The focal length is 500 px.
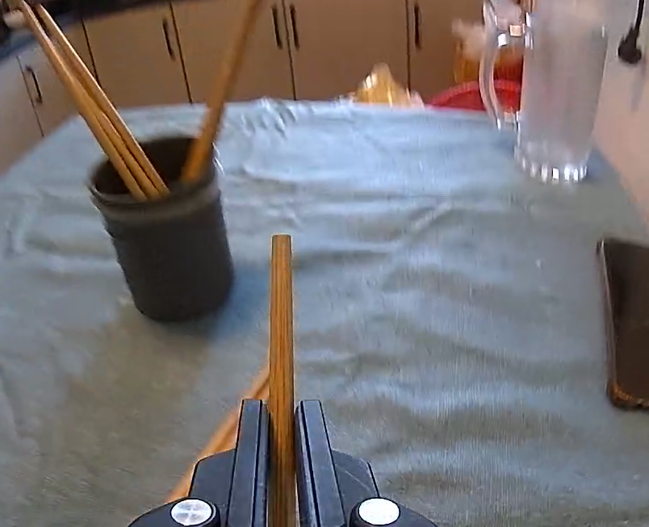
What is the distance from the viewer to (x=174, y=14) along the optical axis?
1408mm

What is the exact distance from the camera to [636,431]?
23.5 centimetres

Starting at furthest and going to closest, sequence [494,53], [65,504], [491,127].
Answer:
[491,127] > [494,53] > [65,504]

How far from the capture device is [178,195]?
0.26 m

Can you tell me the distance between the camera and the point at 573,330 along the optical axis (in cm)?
29.9

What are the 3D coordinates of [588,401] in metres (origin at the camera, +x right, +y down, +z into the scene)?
(0.158, 0.079, 0.256)

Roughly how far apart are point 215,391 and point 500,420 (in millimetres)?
163

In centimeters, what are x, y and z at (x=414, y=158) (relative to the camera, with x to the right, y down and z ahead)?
(9.0, -10.4, 48.1)

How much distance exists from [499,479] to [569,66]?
354 millimetres

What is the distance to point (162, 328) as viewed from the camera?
31.5 centimetres

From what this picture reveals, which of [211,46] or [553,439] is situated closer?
[553,439]

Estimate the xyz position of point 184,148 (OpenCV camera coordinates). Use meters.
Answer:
(-0.091, -0.076, 0.311)

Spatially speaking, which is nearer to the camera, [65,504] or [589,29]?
[65,504]

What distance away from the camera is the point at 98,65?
1.55m

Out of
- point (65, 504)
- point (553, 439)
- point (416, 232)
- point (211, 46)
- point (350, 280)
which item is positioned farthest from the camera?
point (211, 46)

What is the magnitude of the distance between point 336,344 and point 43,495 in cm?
19.5

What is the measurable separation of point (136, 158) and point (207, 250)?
0.08 metres

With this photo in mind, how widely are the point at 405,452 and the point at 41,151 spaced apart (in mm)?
581

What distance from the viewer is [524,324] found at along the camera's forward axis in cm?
30.7

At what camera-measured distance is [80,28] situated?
1.43 m

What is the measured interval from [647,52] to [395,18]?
94.3cm

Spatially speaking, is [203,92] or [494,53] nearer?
[494,53]

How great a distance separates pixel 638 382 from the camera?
0.832ft
